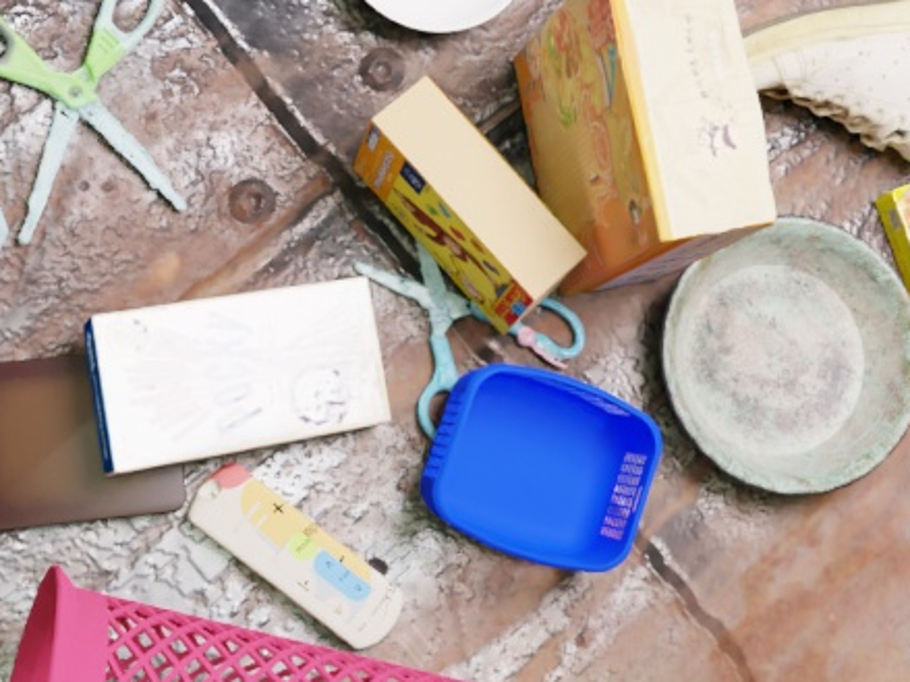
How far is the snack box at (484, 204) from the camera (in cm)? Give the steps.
Edge pixels: (379, 111), (547, 296)
Actual span parallel to the image plane ≈ 13.4 cm
Span in pixels = √((547 - 379)² + (296 - 111)²) = 250 px
Focal length ≈ 1900 px
Distance from the camera = focal length × actual span / span in pixels = 1900 × 13.4 / 250 = 101.8 cm
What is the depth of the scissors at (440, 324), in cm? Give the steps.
Edge pixels: (414, 410), (586, 339)
Actual span parallel to the image plane ≈ 10.3 cm
Span in pixels = √((586 - 414)² + (410 - 339)²) = 186 px
Distance from the camera = focal length × actual span / span in pixels = 1900 × 10.3 / 186 = 105.2 cm
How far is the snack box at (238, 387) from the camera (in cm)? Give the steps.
Edge pixels: (94, 397), (381, 350)
Actual span parallel to the image plane ≈ 15.3 cm
Span in pixels = √((381 - 94)² + (397 - 350)²) = 291 px
Distance from the camera = focal length × actual span / span in pixels = 1900 × 15.3 / 291 = 99.9 cm
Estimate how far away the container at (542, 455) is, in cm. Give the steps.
Edge pixels: (435, 432), (647, 501)
Actual span parallel to the image plane ≈ 12.0 cm
Span in pixels = √((647 - 435)² + (501 - 432)²) = 223 px
Distance from the camera = focal length × actual span / span in pixels = 1900 × 12.0 / 223 = 102.2 cm
